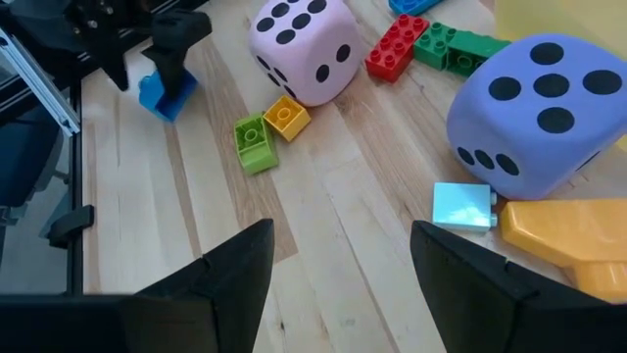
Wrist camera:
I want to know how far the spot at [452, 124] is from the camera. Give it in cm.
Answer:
22.4
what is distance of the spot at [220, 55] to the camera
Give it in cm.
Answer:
40.8
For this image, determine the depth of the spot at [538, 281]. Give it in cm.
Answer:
6.5
